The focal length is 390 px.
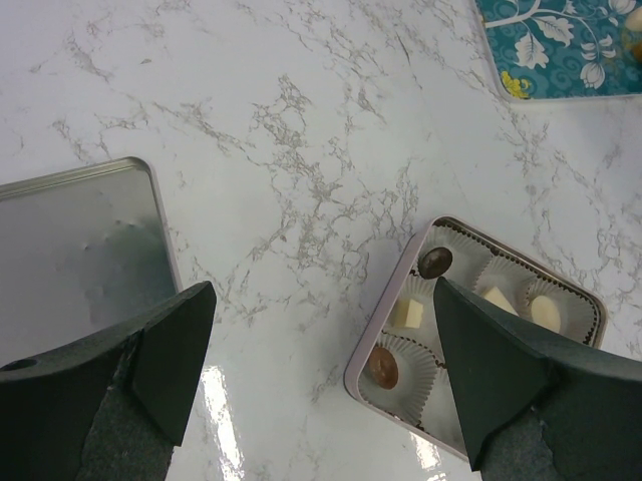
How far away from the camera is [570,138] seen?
0.46 meters

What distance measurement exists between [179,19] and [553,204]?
474mm

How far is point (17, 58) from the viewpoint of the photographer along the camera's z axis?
16.14 inches

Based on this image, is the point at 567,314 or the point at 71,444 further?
the point at 567,314

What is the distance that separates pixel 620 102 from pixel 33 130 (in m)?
0.67

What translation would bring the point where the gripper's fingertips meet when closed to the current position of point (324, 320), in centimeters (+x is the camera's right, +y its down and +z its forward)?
(0.0, 5.5, 22.3)

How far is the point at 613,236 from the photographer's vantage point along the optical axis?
43.4cm

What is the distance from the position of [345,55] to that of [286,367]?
0.35m

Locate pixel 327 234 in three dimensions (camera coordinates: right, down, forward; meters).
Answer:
(0.001, -0.007, 0.395)

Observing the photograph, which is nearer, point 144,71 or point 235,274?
point 235,274

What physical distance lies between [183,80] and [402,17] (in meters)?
0.28

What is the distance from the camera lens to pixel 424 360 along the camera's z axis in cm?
34.8

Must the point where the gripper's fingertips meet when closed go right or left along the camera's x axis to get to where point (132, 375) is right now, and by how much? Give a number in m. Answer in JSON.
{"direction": "left", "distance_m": 0.042}

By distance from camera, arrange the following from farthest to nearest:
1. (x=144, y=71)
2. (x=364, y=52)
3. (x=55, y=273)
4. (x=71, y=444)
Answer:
(x=364, y=52) > (x=144, y=71) > (x=55, y=273) > (x=71, y=444)

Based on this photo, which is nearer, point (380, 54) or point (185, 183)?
point (185, 183)

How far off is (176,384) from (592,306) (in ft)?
1.25

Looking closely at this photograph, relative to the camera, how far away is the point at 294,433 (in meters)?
0.34

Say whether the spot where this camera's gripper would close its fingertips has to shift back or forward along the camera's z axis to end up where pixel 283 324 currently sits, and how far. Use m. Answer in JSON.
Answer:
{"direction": "forward", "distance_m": 0.218}

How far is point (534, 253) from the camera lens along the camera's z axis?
0.42 metres

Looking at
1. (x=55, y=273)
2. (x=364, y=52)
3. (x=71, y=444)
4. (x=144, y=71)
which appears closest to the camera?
(x=71, y=444)

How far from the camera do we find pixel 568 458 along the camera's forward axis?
0.07 m

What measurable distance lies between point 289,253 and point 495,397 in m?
0.30

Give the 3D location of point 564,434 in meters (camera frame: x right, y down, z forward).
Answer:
(0.042, 0.034, 0.069)

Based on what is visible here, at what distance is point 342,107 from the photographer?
439 millimetres

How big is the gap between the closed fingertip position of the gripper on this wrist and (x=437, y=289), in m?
0.04

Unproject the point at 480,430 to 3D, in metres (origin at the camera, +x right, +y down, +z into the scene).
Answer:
(0.041, 0.051, 0.105)

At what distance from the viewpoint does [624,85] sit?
0.49m
